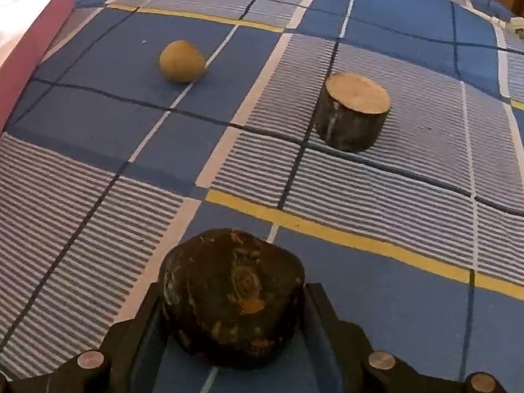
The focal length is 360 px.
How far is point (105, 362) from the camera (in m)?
0.074
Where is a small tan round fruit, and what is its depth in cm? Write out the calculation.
Location: (183, 64)
Opposite edges: (166, 78), (196, 48)
Apparent span = sqrt((196 - 166)^2 + (78 - 48)^2) = 42 px
Physical span ≈ 2.4 cm
Distance = focal length * physical span / apparent span = 360 * 2.4 / 42 = 20.6 cm
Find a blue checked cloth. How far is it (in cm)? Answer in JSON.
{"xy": [518, 230], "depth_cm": 13.8}
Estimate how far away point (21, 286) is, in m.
0.128
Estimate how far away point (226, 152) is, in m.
0.172
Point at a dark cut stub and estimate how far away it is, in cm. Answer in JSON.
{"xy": [231, 287], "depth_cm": 10.4}
